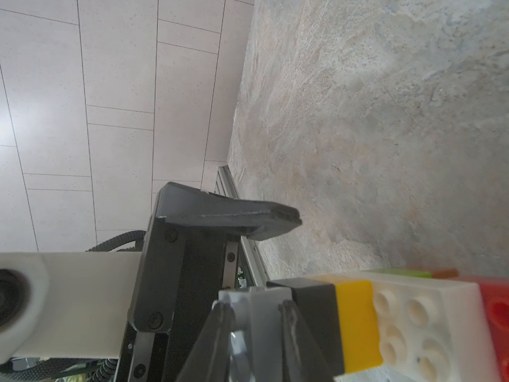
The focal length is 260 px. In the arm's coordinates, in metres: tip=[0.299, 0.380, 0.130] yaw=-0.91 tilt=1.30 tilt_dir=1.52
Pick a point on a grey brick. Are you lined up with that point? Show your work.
Grey brick: pixel (252, 296)
Going straight down, the gripper lands at: (465, 290)
Offset right in the picture ≈ -0.010 m
Offset up in the picture ≈ 0.004 m
Picture right, in the arm's axes = (cos(yaw), sin(yaw)) = (cos(-0.91), sin(-0.91)) = (0.614, -0.790)
Picture up, in the arm's axes = (-sin(yaw), cos(yaw)) = (0.790, 0.614)
Move = offset right × picture right + offset up × picture up = -0.010 × (0.614, -0.790) + 0.004 × (0.790, 0.614) = (-0.003, 0.010) m
Goal = tip + move = (0.299, 0.380) + (-0.003, 0.010) = (0.296, 0.390) m
Distance to move = √((-0.003)² + 0.010²) = 0.010 m
Lined up (within 0.02 m)? 0.010 < 0.02, so yes
